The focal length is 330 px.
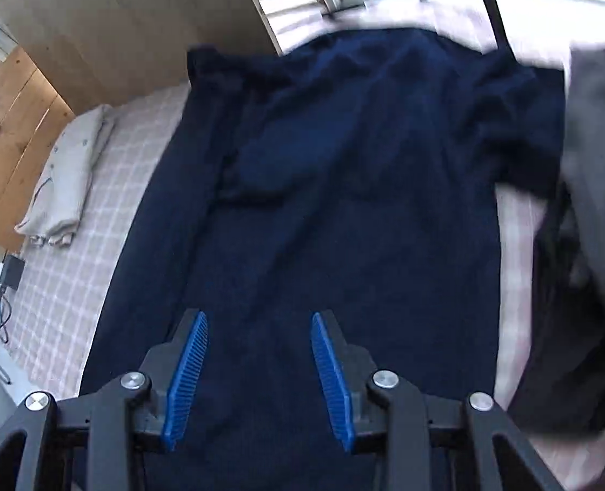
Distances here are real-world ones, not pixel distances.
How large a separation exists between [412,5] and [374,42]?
115mm

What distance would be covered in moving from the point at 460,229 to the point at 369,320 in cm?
9.6

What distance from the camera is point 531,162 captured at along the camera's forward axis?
228 millimetres

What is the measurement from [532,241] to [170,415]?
0.852 ft

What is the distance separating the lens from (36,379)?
0.372 m

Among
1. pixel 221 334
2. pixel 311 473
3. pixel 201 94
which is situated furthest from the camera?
pixel 201 94

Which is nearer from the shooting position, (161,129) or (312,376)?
(312,376)

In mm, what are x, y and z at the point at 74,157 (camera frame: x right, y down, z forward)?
(-392, -152, 469)

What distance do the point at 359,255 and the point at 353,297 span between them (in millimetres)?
33

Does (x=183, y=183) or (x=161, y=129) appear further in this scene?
(x=161, y=129)

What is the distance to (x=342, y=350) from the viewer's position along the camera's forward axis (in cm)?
9.3

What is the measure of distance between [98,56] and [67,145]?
18.0 cm

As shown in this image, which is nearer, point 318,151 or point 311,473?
point 311,473

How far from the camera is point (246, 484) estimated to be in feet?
0.663

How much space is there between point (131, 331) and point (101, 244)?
18.5cm

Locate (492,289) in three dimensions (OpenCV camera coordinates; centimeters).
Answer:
(13.6, 3.2, 21.0)

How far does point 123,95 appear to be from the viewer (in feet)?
1.808

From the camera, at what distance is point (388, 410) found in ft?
0.230

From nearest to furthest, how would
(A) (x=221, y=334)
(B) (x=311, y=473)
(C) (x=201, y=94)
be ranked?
1. (B) (x=311, y=473)
2. (A) (x=221, y=334)
3. (C) (x=201, y=94)

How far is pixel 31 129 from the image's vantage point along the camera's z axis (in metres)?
0.545

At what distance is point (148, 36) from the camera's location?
0.420 m

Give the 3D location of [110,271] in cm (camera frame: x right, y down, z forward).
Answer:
(-24.6, 3.7, 37.9)

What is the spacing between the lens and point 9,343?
44.5 cm
